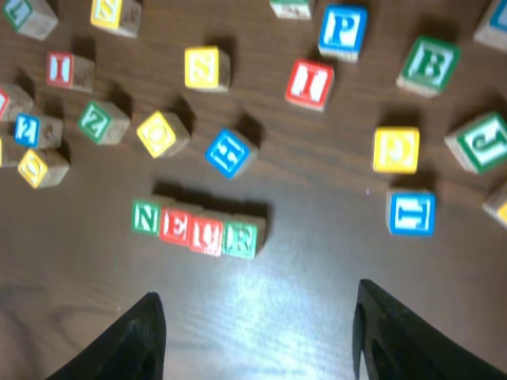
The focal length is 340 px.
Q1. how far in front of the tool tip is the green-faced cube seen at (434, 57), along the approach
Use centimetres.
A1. 18.0

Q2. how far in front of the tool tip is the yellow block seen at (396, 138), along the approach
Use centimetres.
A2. 16.9

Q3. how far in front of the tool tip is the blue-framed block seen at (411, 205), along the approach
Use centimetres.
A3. 15.2

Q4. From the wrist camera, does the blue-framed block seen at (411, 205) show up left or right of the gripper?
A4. right

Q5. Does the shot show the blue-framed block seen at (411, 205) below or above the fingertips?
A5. Above

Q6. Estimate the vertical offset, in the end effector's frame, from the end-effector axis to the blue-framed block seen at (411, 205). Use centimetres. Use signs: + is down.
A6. +4.4

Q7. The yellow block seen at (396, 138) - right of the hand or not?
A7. Yes

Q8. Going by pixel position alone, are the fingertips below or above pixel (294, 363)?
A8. Above

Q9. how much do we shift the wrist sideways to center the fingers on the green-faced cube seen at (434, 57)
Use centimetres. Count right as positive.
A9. +12.7

